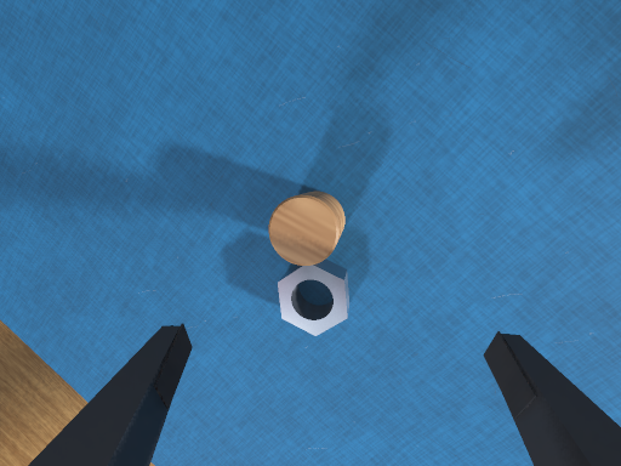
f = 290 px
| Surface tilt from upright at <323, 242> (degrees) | 90 |
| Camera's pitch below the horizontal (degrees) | 75 |
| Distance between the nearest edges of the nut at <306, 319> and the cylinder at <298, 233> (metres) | 0.004 |
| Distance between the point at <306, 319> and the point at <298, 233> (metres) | 0.058 |
